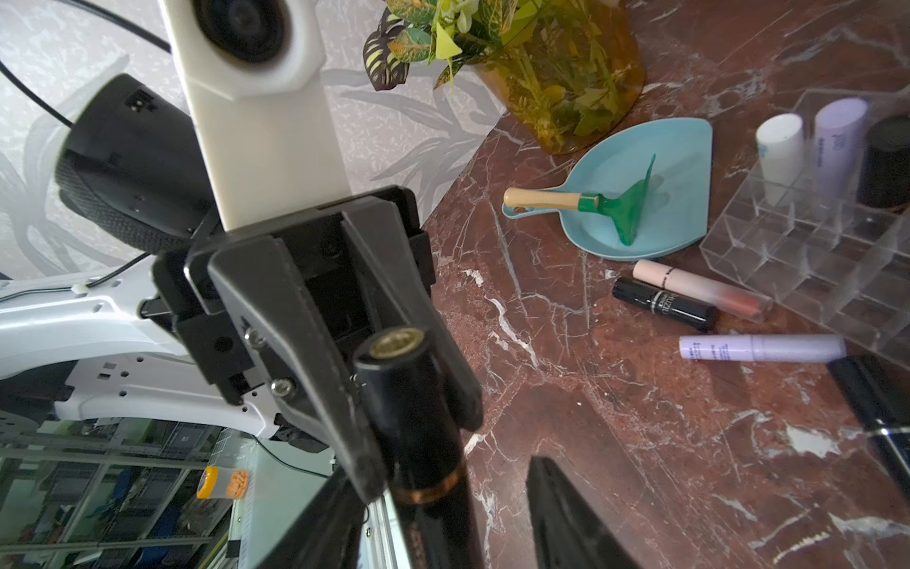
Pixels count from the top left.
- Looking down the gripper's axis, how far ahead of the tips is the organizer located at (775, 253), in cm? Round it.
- 16 centimeters.
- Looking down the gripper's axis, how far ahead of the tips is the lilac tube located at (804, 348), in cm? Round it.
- 10 centimeters.
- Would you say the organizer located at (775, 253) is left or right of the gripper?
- Right.
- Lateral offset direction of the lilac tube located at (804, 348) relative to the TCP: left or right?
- Right.
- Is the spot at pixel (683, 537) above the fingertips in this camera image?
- No.
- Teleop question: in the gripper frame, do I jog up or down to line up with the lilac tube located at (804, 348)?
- Down.
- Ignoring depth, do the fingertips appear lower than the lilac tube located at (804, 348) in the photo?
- Yes.
